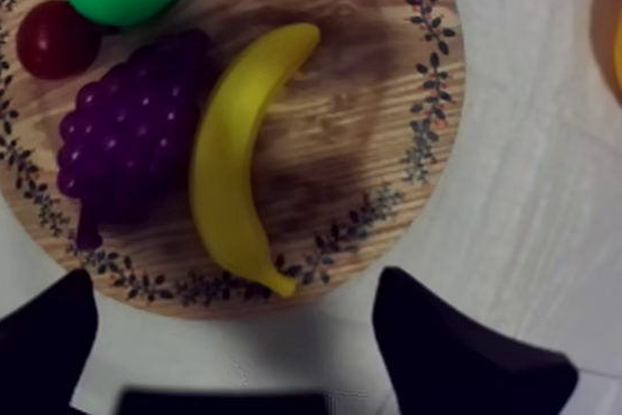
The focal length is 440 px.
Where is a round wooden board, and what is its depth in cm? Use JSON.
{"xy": [357, 133], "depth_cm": 24.7}
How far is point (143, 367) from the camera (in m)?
0.286
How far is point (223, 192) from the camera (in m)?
0.224
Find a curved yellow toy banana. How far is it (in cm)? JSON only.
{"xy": [267, 64], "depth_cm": 21.5}
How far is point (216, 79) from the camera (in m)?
0.246
